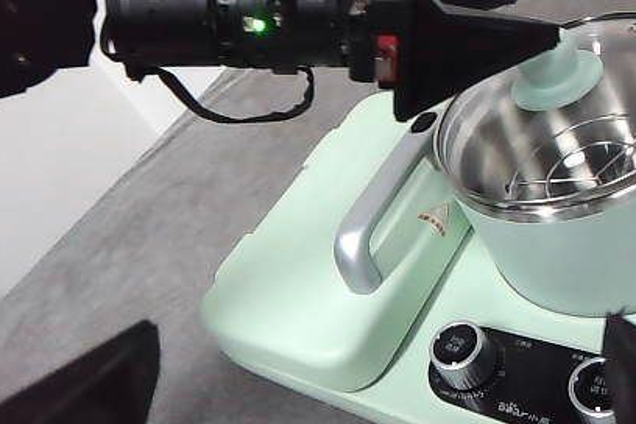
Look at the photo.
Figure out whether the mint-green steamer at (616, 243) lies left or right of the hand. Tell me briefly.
Confirmed: right.
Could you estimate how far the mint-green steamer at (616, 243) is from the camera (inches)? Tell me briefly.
I'd say 13.6 inches.
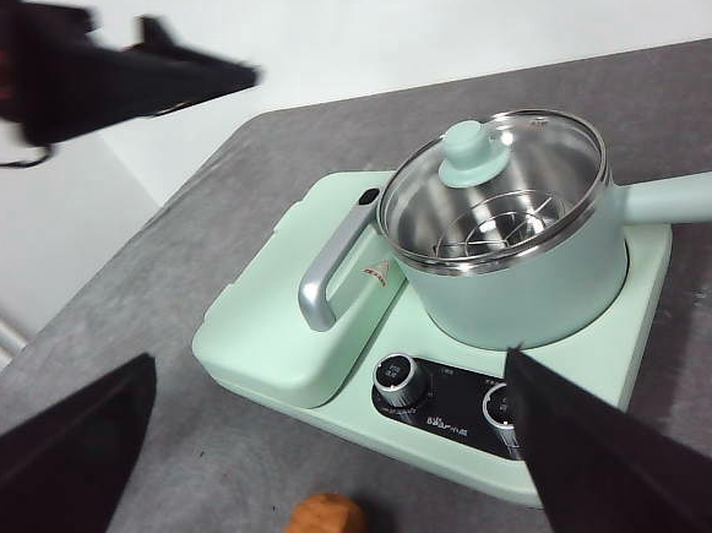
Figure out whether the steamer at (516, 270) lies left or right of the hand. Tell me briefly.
Confirmed: right.
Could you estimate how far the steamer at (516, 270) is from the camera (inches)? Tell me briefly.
I'd say 13.0 inches.
